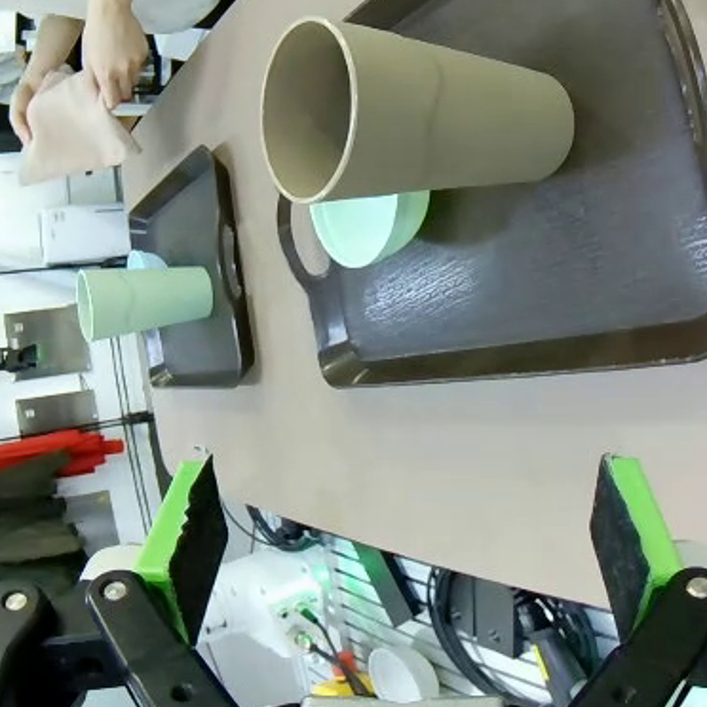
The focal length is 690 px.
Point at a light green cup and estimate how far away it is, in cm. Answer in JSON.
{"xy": [120, 301], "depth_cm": 74.1}
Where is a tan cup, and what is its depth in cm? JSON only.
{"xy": [375, 111], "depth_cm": 27.8}
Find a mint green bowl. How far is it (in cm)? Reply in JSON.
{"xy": [362, 232], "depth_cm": 47.1}
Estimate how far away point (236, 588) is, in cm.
95.3
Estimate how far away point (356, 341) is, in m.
0.58
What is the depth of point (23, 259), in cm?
399.9
